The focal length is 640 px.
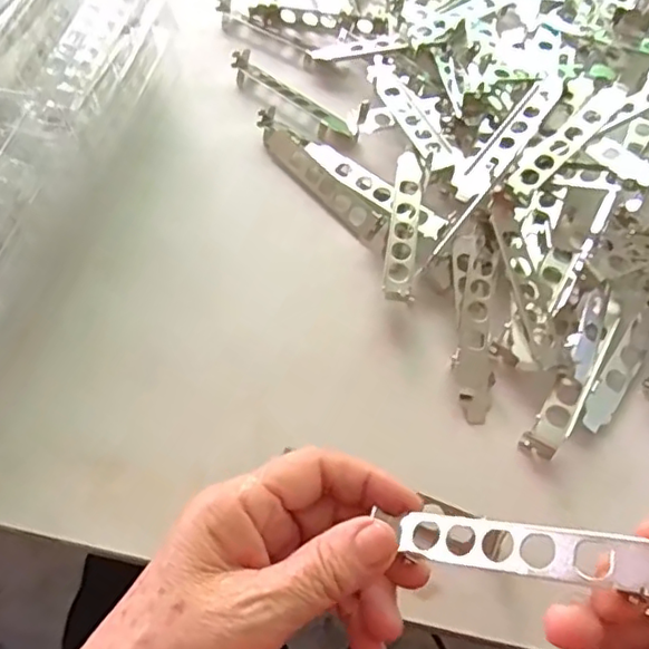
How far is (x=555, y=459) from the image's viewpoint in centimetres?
35.0

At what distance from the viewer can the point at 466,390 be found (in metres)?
0.372

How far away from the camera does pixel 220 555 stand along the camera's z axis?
24.6 cm

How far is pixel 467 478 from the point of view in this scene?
0.347 meters

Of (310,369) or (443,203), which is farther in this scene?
(443,203)

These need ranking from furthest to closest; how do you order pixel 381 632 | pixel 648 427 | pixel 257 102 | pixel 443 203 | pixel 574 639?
pixel 257 102 > pixel 443 203 > pixel 648 427 > pixel 381 632 > pixel 574 639

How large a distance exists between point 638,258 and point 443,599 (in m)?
0.232

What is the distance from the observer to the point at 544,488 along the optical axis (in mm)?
343

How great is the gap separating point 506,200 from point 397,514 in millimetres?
222

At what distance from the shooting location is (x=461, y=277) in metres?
0.394

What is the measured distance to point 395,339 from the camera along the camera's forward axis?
1.293ft

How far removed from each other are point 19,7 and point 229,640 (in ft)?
1.341

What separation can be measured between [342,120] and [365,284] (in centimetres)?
13.4

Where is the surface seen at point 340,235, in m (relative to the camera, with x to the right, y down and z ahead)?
(0.011, -0.060, 0.433)

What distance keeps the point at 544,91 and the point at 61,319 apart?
1.189 feet

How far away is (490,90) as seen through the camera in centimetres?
45.3

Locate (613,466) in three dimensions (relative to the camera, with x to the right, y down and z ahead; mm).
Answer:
(156, 77, 348)

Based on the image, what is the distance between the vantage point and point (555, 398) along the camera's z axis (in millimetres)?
360

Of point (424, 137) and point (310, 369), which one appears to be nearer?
point (310, 369)

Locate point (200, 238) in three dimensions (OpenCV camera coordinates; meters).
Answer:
(-0.090, -0.063, 0.466)

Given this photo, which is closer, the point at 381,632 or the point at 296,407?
the point at 381,632

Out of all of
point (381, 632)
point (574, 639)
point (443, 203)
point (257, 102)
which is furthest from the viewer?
point (257, 102)

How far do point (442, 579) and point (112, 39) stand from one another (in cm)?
39.0
